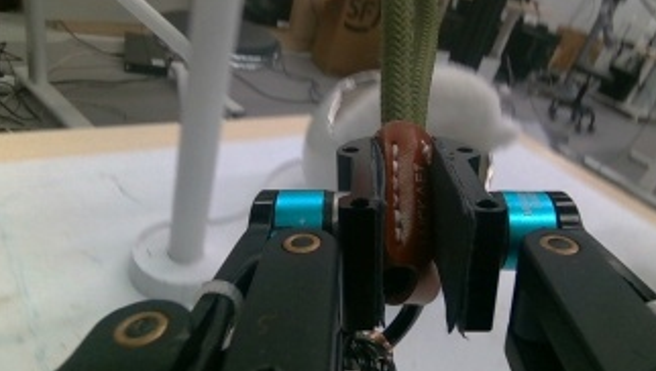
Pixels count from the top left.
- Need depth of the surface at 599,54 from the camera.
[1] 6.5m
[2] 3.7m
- [2] 3.7m
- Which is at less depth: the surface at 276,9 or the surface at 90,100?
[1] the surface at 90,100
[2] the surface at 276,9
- [1] the surface at 90,100
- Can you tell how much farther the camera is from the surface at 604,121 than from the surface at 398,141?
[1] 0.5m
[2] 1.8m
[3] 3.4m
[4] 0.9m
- [3] 3.4m
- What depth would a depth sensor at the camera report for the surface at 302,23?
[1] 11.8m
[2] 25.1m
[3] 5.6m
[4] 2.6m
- [4] 2.6m
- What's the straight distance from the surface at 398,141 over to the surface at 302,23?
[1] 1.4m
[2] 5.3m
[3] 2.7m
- [3] 2.7m
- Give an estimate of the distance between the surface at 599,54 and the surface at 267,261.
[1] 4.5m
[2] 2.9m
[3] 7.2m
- [1] 4.5m
